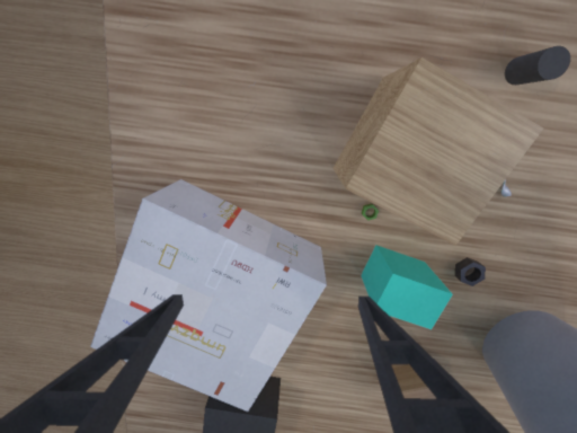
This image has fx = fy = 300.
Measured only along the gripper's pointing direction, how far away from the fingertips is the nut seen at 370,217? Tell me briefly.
10.5 cm ahead.
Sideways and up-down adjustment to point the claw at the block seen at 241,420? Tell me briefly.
That's 3.0 cm to the left and 14.9 cm down.
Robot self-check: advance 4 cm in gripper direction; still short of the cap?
Yes.
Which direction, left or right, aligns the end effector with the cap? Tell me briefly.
I'd say right.
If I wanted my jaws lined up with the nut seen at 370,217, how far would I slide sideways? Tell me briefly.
That's 5.7 cm to the right.
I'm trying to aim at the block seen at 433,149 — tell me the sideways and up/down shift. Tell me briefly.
The move is 6.7 cm to the right and 4.5 cm up.
